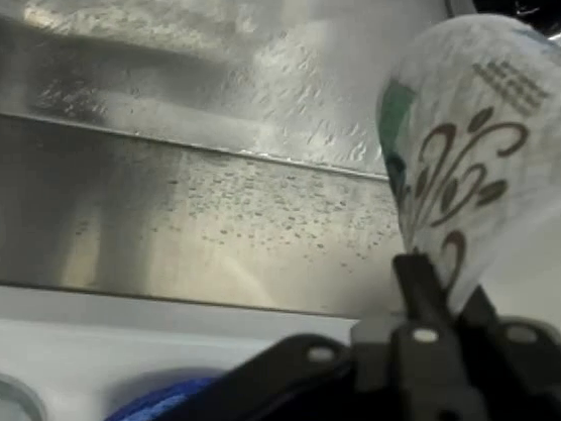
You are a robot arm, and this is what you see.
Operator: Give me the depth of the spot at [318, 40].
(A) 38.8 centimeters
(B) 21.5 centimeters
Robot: A
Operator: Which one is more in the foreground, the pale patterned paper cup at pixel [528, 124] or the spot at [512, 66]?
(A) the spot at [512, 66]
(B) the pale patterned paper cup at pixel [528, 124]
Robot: B
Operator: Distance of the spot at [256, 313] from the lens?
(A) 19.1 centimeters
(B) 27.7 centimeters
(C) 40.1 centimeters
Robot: B
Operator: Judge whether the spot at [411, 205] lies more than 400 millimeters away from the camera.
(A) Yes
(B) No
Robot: B
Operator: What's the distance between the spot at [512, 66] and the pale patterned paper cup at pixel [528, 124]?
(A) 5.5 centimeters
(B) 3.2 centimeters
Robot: B
